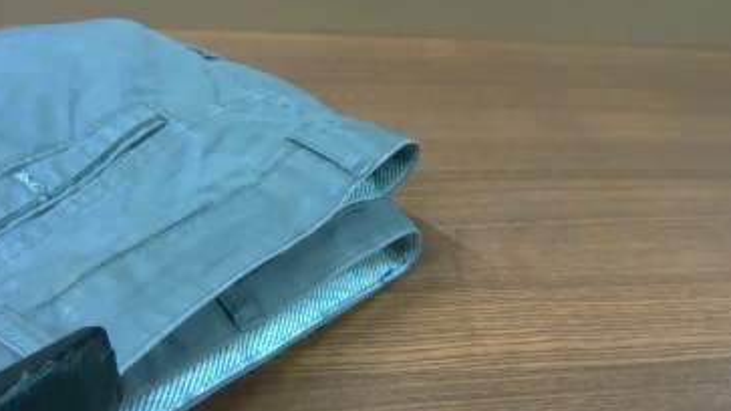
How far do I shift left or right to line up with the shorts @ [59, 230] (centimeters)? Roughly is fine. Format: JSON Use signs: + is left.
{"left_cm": 16}
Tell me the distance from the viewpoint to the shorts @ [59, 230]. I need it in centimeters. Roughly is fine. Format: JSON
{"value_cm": 27}
